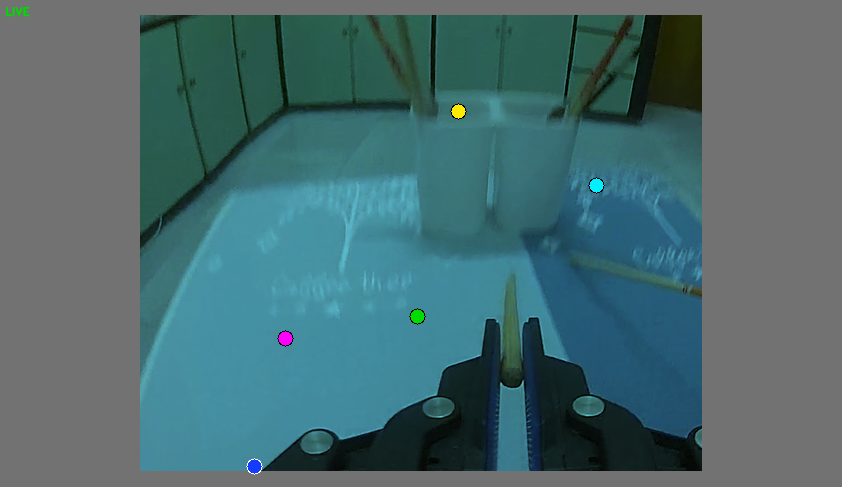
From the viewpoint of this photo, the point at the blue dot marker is 21.5 centimeters away.
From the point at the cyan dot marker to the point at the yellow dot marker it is 21.0 centimeters.
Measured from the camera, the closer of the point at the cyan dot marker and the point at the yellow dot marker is the point at the yellow dot marker.
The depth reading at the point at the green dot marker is 31.3 centimeters.
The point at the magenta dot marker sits 30.2 centimeters from the camera.
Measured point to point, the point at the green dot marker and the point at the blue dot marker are 17.4 centimeters apart.
